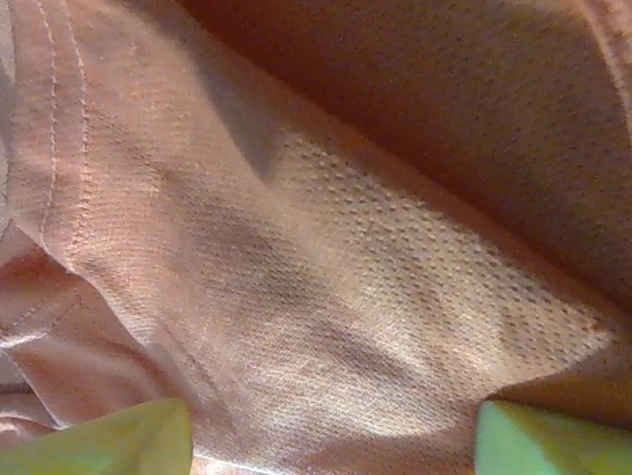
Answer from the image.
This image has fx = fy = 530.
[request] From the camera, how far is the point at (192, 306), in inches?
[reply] The point at (192, 306) sits about 4.5 in away.
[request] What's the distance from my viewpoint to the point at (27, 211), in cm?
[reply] Around 11.7 cm.
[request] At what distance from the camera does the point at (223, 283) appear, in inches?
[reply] Looks like 4.1 in.
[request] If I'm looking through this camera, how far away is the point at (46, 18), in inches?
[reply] It's 3.7 in away.
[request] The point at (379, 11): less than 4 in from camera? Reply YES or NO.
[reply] YES.
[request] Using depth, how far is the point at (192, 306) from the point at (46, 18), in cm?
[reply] 6.1 cm or so.
